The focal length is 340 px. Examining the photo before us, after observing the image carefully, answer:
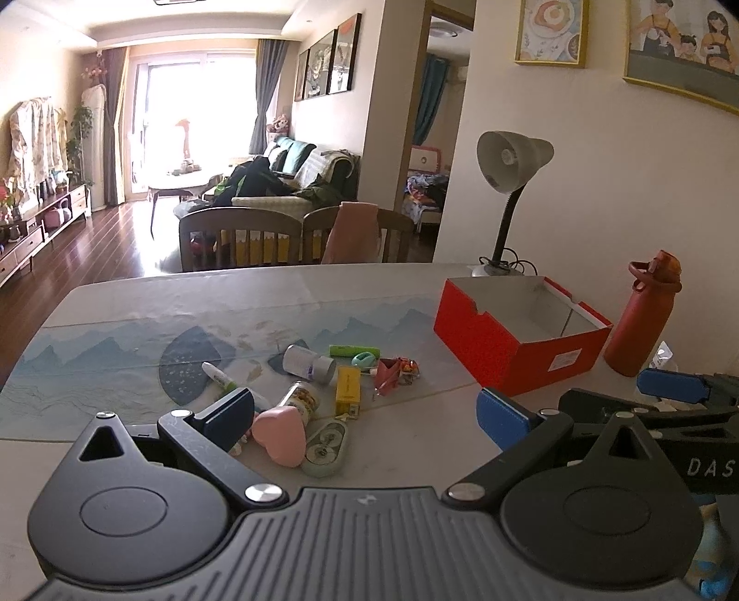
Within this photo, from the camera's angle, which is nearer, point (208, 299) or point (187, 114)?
point (208, 299)

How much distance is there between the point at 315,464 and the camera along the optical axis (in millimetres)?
336

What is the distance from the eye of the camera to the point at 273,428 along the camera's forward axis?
0.335 metres

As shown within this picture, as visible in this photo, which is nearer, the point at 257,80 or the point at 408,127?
the point at 408,127

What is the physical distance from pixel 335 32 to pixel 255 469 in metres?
3.248

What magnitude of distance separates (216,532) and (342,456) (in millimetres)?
333

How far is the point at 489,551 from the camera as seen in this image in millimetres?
41

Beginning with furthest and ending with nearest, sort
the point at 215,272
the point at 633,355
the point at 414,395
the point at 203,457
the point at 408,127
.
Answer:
the point at 408,127, the point at 215,272, the point at 633,355, the point at 414,395, the point at 203,457

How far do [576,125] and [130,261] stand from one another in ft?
10.069

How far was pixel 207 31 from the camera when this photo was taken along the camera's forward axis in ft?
8.796

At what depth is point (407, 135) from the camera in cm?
213.0

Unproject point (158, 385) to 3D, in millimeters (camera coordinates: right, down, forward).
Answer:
(-287, 107, 408)

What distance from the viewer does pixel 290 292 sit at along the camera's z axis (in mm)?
684

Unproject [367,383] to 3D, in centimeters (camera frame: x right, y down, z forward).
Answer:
(0.2, 10.7, 48.1)

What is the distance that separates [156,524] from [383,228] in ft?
4.295

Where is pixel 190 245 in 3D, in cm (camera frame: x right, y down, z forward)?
(-60.0, -21.1, 105.8)

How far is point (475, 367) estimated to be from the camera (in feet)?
1.700

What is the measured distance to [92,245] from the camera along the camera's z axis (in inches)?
101.99

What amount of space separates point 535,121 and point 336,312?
872 mm

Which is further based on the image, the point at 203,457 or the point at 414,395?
the point at 414,395

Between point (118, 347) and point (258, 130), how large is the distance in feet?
14.646

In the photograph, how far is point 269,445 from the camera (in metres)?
0.335

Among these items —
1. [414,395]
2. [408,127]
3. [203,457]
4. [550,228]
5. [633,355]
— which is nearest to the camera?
[203,457]
